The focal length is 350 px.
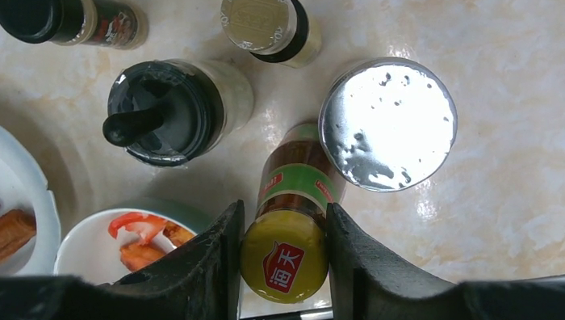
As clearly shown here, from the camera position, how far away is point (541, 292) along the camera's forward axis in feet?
0.11

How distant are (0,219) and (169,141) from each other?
9.97 inches

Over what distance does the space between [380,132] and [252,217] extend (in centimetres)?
20.9

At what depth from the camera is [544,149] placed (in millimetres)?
279

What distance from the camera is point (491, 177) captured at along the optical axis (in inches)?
11.44

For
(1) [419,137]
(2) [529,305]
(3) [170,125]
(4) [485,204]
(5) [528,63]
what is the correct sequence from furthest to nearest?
1. (4) [485,204]
2. (5) [528,63]
3. (3) [170,125]
4. (1) [419,137]
5. (2) [529,305]

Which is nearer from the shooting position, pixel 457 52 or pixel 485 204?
pixel 457 52

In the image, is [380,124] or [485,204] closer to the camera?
[380,124]

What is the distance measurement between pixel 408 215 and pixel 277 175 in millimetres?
192

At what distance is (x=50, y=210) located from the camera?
0.31 m

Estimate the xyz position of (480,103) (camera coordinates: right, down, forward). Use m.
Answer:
(0.162, -0.046, 0.277)

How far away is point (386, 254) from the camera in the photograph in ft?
0.29

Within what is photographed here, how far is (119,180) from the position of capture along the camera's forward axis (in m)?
0.34

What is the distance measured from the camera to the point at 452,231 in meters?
0.31

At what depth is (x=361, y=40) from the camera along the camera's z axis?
27.7 centimetres

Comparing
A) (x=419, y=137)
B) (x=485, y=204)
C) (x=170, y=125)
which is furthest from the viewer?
(x=485, y=204)

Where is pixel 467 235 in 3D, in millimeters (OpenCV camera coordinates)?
(167, 68, 307)

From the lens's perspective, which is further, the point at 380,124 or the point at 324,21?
the point at 324,21

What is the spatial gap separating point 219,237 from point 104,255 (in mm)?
281

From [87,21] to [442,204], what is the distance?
30.5 centimetres

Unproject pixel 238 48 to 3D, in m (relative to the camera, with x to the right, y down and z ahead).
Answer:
(-0.036, -0.092, 0.292)

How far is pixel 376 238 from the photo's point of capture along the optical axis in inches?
12.58

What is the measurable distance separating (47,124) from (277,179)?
0.28 m
